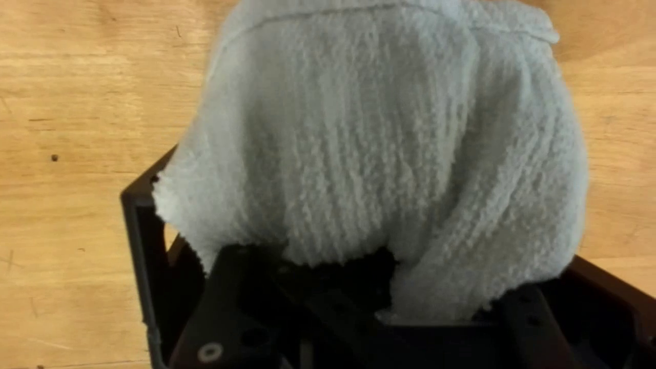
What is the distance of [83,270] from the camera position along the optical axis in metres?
0.265

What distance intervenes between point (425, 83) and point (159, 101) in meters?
0.188

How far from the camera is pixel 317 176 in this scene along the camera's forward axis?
0.337 feet

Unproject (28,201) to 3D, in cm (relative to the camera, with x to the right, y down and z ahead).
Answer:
(-19.5, 0.9, 24.4)

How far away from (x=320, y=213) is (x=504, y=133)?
0.053 meters

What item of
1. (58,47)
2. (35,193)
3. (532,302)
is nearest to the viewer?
(532,302)

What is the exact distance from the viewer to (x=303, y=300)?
0.329 ft

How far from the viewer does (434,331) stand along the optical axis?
0.093 metres

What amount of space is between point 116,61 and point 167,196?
15.7 cm

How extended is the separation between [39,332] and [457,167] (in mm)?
323

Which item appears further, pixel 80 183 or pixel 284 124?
pixel 80 183

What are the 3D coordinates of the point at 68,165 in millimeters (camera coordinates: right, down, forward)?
(-166, -14, 239)

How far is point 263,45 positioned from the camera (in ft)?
0.349

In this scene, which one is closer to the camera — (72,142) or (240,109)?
(240,109)

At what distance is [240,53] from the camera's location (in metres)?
0.109

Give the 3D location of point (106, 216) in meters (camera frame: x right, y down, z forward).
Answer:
(-0.150, 0.020, 0.253)

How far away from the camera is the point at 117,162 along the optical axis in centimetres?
24.2

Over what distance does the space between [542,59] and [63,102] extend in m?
0.251

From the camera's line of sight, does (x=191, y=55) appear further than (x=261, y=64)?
Yes

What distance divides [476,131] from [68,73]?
0.233m

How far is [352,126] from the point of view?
10.2cm

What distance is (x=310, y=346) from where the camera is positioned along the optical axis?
98 millimetres

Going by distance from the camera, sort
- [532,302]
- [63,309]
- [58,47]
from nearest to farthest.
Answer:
[532,302], [58,47], [63,309]
